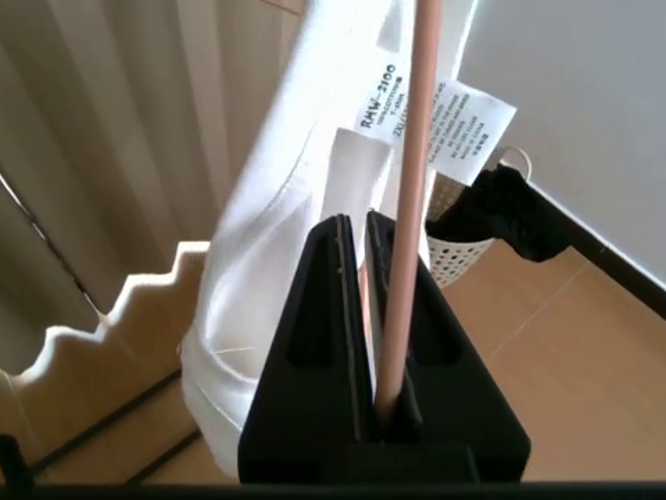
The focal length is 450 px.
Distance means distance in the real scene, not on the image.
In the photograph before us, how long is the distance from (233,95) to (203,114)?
78 millimetres

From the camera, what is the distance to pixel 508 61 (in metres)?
1.365

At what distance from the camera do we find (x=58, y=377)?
1165mm

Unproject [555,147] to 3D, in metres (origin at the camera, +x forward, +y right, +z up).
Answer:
(1.395, 0.682, 0.314)

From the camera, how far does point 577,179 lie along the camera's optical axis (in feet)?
4.567

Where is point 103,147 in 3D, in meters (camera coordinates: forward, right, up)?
(0.844, -0.439, 0.195)

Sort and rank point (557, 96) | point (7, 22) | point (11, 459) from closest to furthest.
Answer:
point (7, 22) < point (11, 459) < point (557, 96)

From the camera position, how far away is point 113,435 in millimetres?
1096

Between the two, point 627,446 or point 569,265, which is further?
point 569,265

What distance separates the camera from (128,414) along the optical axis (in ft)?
3.700

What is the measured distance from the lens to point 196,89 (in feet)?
2.895

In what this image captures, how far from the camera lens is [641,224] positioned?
1.310 m

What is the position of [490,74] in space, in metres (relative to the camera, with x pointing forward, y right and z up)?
(1.435, 0.497, 0.557)

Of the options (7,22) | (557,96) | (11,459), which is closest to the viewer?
(7,22)

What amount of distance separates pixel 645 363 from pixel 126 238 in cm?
146.7

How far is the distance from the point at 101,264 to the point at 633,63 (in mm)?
1389

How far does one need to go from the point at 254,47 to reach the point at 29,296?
741mm

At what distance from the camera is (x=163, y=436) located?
1.105 metres

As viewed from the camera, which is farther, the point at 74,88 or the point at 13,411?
the point at 13,411

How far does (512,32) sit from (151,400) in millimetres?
1427

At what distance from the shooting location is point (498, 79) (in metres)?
1.419

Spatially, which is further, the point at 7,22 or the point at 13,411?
the point at 13,411

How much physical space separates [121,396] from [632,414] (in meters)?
1.357
